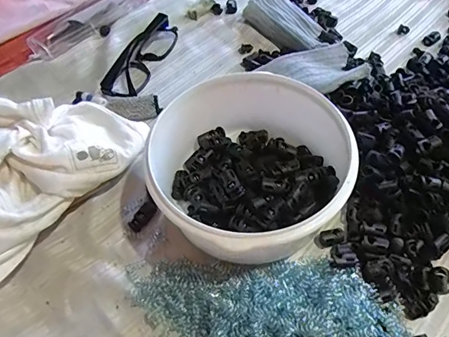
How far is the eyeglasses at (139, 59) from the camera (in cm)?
46.2
